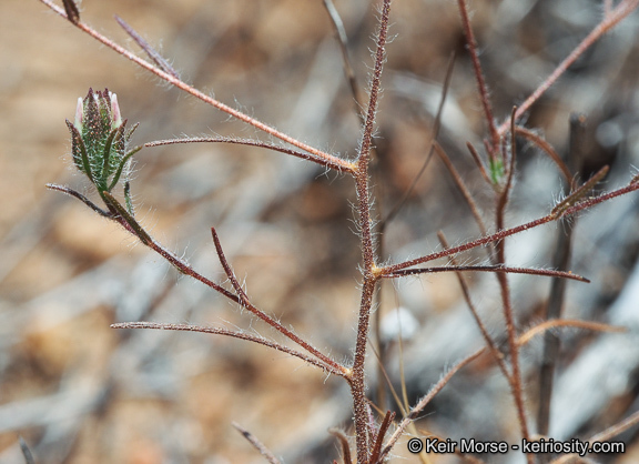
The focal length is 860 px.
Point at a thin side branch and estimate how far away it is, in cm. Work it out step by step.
Pixel: (233, 335)
Edges: (111, 324), (342, 373)
Span in the image = √((342 - 111)² + (373 - 324)²) = 236 px
Real span ≈ 2.4 cm
Depth = focal length · real span / span in the image = 860 · 2.4 / 236 = 8.7 cm
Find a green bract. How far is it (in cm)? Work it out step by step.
Pixel: (101, 140)
Edges: (92, 89), (108, 191)
Span in the image = √((108 - 92)² + (191 - 89)²) = 103 px
Real span ≈ 1.1 cm
Depth = focal length · real span / span in the image = 860 · 1.1 / 103 = 9.2 cm
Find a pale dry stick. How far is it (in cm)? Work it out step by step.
Pixel: (560, 284)
Edges: (544, 461), (580, 118)
Span in the image = √((580 - 544)² + (461 - 118)²) = 345 px
Real span ≈ 5.3 cm
Depth = focal length · real span / span in the image = 860 · 5.3 / 345 = 13.2 cm
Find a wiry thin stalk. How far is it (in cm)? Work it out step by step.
Pixel: (505, 294)
Edges: (515, 108), (528, 461)
Span in the image = √((528 - 515)² + (461 - 108)²) = 353 px
Real span ≈ 4.7 cm
Depth = focal length · real span / span in the image = 860 · 4.7 / 353 = 11.5 cm
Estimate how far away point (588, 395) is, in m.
0.169
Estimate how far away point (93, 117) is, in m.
0.091
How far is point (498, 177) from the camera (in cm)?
10.7
